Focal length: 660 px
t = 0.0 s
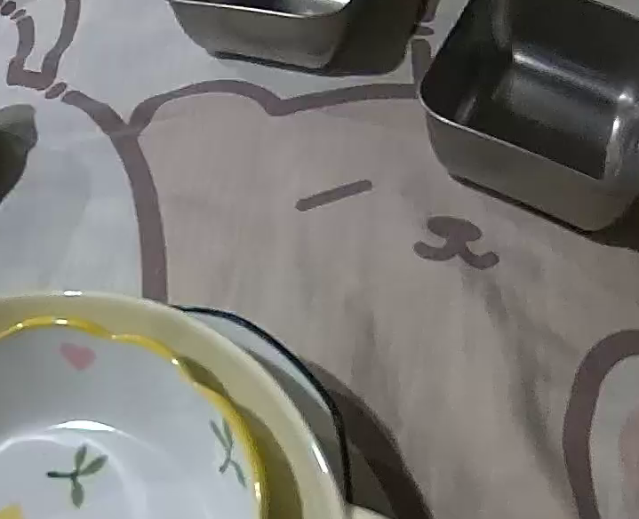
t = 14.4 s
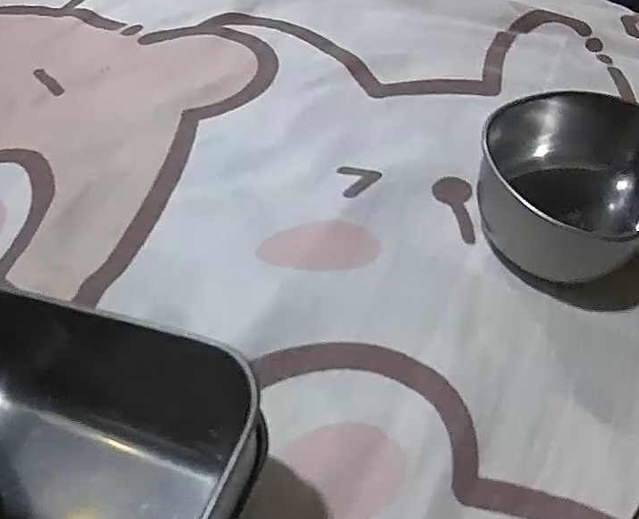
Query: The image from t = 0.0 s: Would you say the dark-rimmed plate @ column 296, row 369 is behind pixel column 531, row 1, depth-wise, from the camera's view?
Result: No
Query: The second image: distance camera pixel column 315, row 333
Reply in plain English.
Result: 10.2 inches.
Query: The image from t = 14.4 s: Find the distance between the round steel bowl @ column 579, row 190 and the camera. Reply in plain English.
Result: About 12.5 inches.
